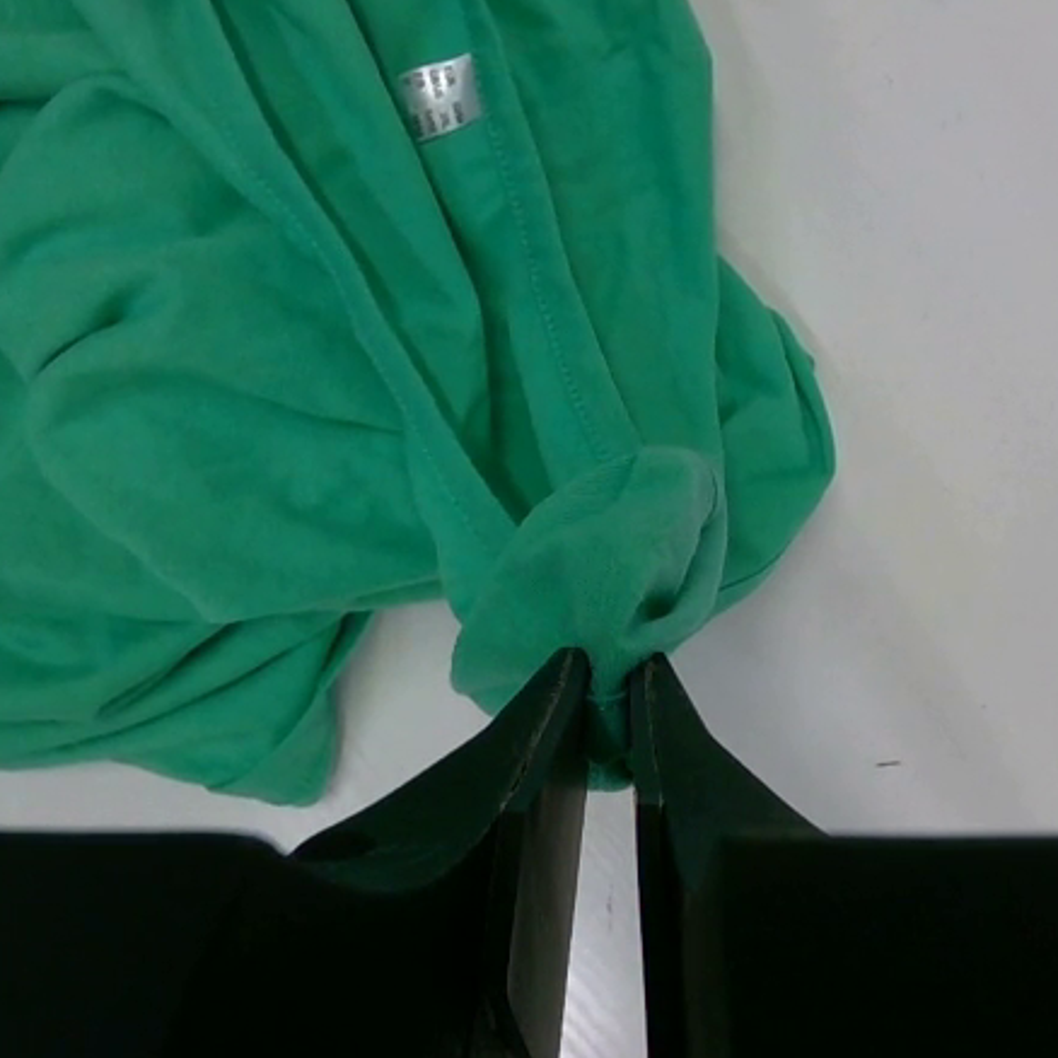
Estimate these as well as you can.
[INFO] the small grey neck label at (440, 95) width estimate: 1.6 centimetres
[INFO] the small grey neck label at (440, 95) camera range: 20.5 centimetres
[INFO] the green T-shirt at (295, 303) z-depth: 19.9 centimetres
